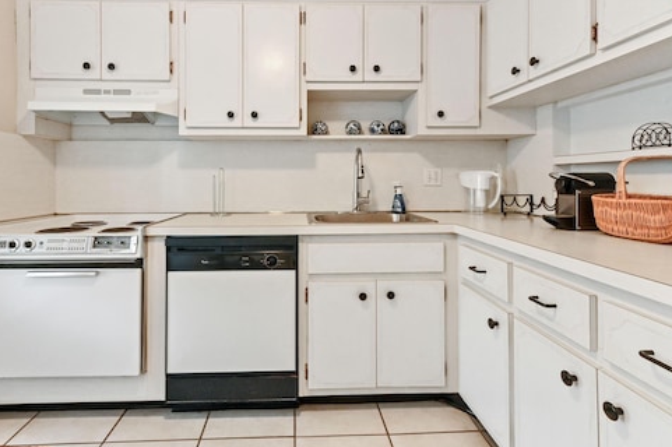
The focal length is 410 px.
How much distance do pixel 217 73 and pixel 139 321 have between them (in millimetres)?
1391

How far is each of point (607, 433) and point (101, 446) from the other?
6.03 feet

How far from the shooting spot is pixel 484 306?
179cm

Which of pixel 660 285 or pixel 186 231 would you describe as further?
pixel 186 231

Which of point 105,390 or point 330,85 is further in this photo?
point 330,85

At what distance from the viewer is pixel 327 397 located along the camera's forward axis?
209cm

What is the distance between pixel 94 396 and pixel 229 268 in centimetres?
88

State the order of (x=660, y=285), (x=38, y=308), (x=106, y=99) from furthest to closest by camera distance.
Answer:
(x=106, y=99)
(x=38, y=308)
(x=660, y=285)

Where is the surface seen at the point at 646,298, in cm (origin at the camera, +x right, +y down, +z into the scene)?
(69, 16, 99)

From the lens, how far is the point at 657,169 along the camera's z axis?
180cm

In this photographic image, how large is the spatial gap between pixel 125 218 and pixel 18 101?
867 millimetres

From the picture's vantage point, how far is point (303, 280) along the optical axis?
2.02 metres

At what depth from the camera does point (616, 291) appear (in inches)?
42.6

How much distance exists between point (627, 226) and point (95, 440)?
2275 mm

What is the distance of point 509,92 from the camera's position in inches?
86.1

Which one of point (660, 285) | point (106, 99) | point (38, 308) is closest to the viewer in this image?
point (660, 285)

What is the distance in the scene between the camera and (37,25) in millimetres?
2092

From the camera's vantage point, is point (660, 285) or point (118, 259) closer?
point (660, 285)

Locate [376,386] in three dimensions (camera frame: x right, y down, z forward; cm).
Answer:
(19, 79, 208)

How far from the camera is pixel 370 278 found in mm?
2048

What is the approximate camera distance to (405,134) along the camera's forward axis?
260cm

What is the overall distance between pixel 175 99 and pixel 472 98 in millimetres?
1717

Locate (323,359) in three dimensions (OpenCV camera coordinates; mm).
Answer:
(-71, 660, 2039)
